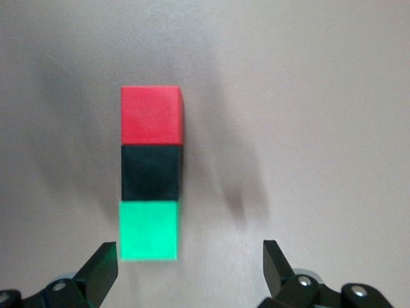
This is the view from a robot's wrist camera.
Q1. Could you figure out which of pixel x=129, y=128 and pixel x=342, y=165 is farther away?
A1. pixel x=342, y=165

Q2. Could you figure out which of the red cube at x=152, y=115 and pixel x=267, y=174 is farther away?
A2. pixel x=267, y=174

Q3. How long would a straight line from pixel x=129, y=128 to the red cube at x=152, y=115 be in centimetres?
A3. 1.5

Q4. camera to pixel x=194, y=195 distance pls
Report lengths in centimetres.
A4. 18.2

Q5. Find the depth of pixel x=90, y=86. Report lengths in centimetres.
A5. 17.8

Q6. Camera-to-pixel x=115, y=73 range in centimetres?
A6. 17.9

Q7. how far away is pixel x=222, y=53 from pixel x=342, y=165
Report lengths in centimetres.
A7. 12.2

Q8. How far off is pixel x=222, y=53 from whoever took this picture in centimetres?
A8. 18.1

